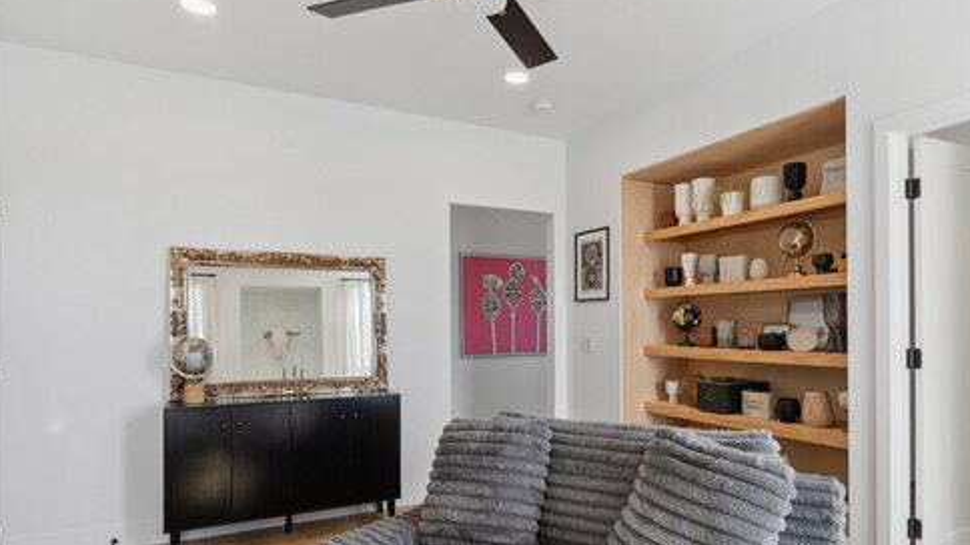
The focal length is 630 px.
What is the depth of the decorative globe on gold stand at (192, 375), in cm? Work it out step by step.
Edges: (193, 336), (189, 405)
True size ≈ 38.7 cm
Size in the image = sqrt((193 - 189)^2 + (405 - 336)^2) = 69 px
Depth = focal length * true size / size in the image = 630 * 38.7 / 69 = 353.3 cm
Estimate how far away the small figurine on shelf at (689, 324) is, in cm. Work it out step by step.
Edges: (687, 302), (687, 345)
True size ≈ 28.9 cm
Size in the image = 345 - 302 = 43 px
Depth = focal length * true size / size in the image = 630 * 28.9 / 43 = 423.4 cm
